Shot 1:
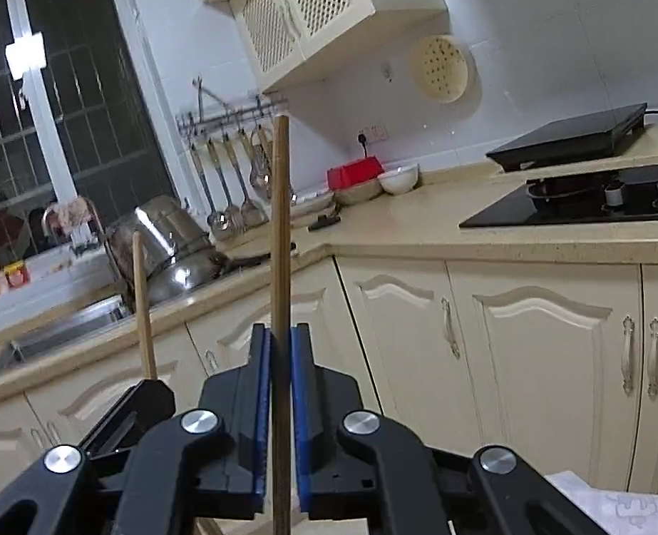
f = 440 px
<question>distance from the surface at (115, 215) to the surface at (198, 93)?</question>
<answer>22.1 inches</answer>
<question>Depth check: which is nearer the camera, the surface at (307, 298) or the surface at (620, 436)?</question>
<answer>the surface at (620, 436)</answer>
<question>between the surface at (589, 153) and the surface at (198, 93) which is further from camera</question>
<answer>the surface at (198, 93)</answer>
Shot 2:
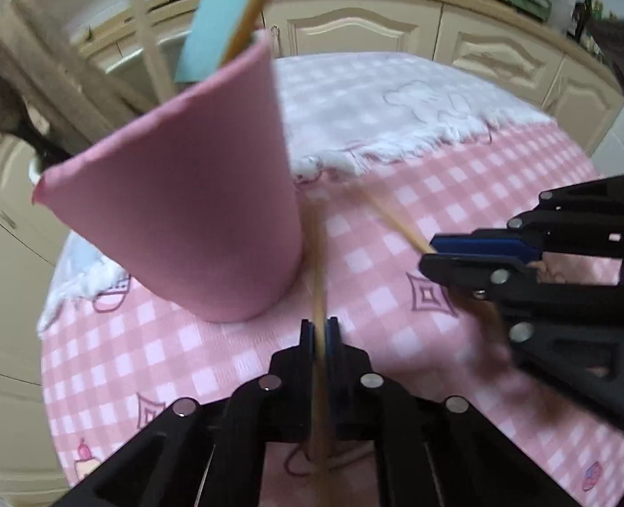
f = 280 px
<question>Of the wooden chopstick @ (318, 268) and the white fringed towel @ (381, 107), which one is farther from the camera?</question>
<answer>the white fringed towel</answer>
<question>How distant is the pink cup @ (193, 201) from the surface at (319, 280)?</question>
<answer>3.5 inches</answer>
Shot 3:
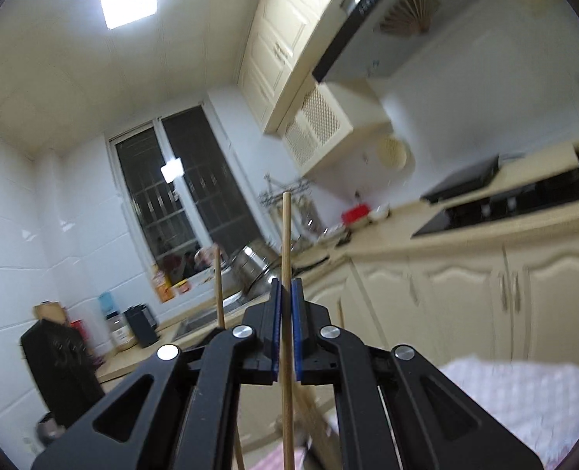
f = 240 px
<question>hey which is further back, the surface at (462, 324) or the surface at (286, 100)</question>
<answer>the surface at (286, 100)</answer>
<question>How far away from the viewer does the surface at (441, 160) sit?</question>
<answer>40.8 inches</answer>
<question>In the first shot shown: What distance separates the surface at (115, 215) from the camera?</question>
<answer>58.3 inches</answer>
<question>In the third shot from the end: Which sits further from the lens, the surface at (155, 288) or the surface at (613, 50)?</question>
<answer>the surface at (155, 288)</answer>
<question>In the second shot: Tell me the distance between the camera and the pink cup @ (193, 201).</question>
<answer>2.3 inches</answer>
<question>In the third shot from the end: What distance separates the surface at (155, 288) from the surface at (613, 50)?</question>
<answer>53.5 inches</answer>
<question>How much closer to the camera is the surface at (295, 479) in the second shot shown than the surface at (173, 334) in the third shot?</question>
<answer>39.2 inches</answer>
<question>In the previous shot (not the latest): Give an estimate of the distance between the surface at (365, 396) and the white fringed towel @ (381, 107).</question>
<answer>8.3 inches</answer>
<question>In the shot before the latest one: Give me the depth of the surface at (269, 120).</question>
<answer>2.5 inches</answer>
